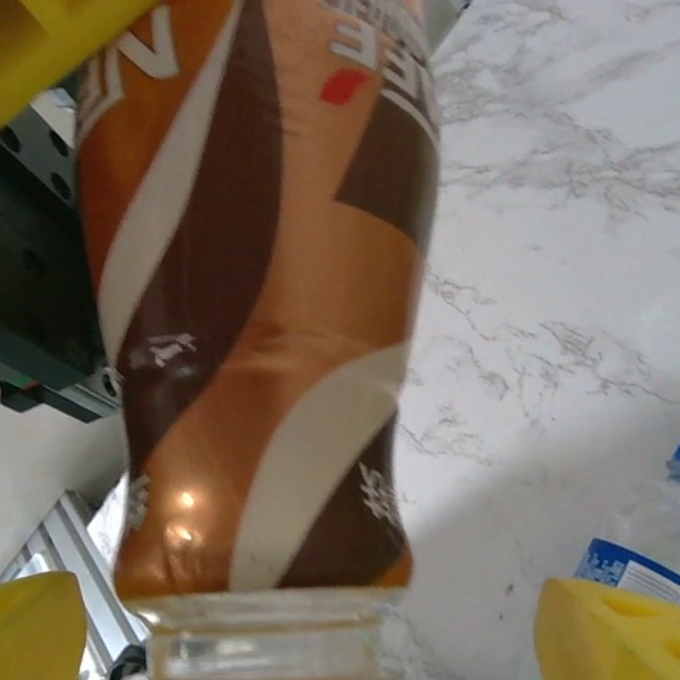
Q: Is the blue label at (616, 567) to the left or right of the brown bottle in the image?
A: right
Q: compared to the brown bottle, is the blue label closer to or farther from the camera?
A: farther
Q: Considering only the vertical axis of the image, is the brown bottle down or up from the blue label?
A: up
